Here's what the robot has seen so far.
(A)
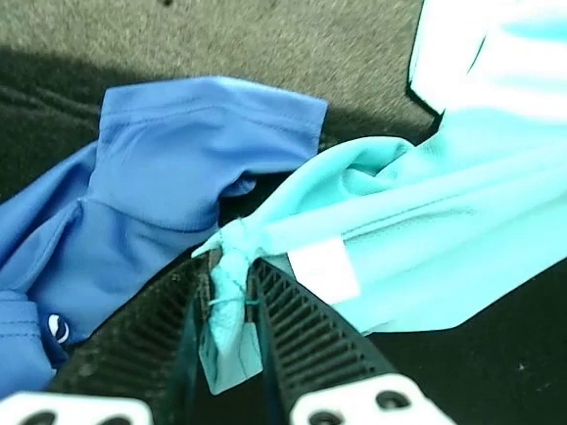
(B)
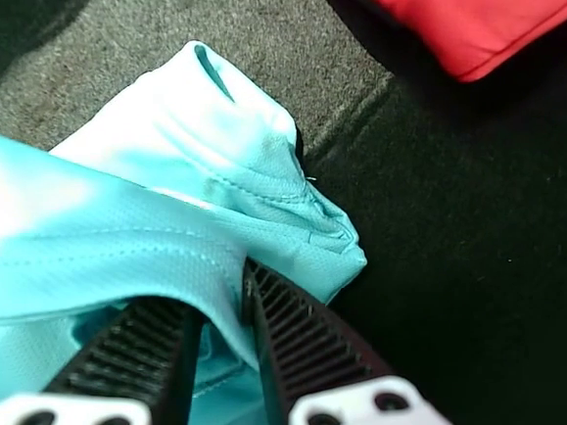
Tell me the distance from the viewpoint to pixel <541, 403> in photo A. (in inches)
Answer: 9.5 inches
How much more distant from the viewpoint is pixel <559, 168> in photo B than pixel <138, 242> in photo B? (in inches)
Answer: 3.0 inches
